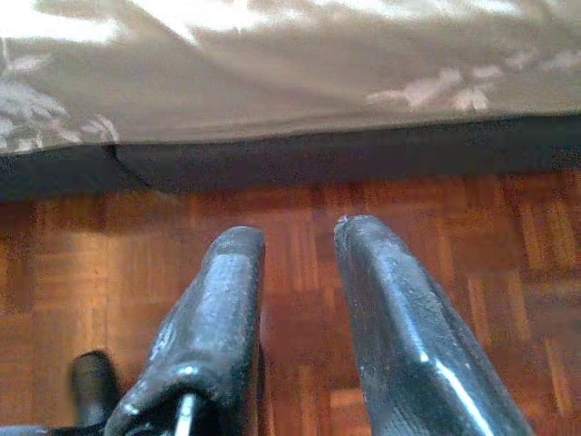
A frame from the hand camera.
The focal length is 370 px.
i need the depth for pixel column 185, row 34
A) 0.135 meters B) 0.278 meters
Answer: B
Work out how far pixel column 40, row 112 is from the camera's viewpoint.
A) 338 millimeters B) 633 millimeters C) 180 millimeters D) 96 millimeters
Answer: A
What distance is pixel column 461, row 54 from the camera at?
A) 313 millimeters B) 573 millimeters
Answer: A
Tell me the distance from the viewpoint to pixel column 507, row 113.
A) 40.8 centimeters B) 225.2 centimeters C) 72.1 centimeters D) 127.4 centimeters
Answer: A
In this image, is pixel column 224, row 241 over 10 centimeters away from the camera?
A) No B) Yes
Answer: A
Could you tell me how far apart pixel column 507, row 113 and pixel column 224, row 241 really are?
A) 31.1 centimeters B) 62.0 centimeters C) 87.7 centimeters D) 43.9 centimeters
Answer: D
